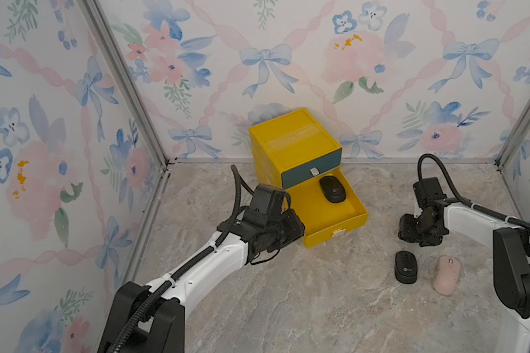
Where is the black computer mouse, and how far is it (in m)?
(406, 262), 0.978 m
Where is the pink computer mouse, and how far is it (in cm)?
(445, 275), 94.2 cm
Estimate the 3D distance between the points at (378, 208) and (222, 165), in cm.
55.2
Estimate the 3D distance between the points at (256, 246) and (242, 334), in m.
0.34
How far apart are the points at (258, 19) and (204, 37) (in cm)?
15.5
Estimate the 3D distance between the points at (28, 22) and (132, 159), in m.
0.46
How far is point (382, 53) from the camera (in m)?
0.98
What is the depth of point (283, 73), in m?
1.03
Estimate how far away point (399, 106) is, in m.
1.11
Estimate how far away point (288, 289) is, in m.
0.94
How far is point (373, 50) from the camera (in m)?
0.97
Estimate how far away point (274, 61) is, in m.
1.00
